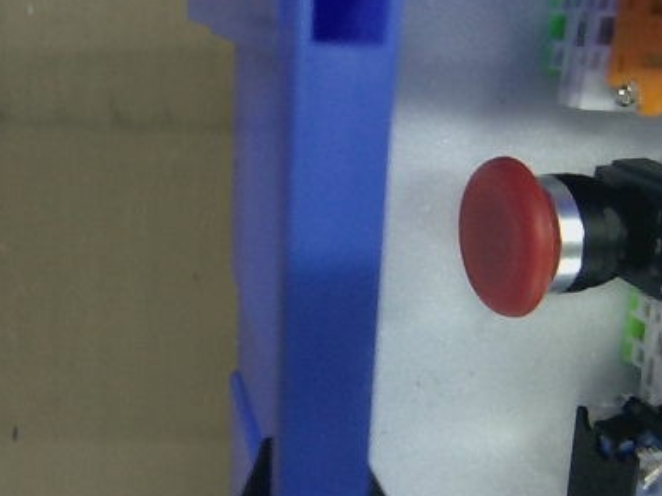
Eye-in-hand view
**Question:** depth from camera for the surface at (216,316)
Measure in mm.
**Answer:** 320 millimetres.

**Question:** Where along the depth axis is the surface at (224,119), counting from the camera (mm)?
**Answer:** 298 millimetres.

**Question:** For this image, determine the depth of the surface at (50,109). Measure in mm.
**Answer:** 285 millimetres.

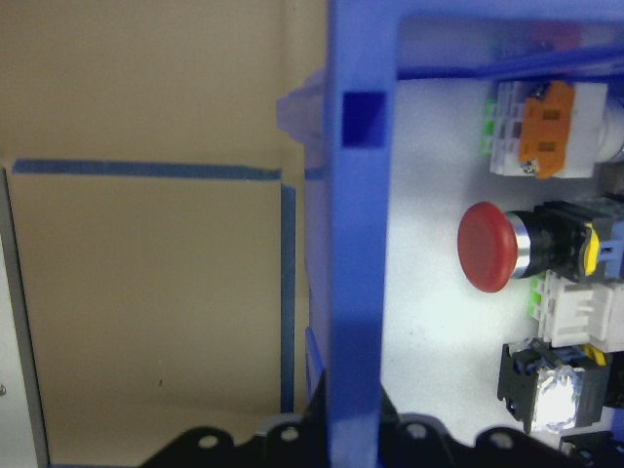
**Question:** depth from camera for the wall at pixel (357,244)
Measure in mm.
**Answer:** 94 millimetres.

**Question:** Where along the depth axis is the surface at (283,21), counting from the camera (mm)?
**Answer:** 281 millimetres.

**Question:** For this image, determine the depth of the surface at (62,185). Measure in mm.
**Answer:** 307 millimetres.

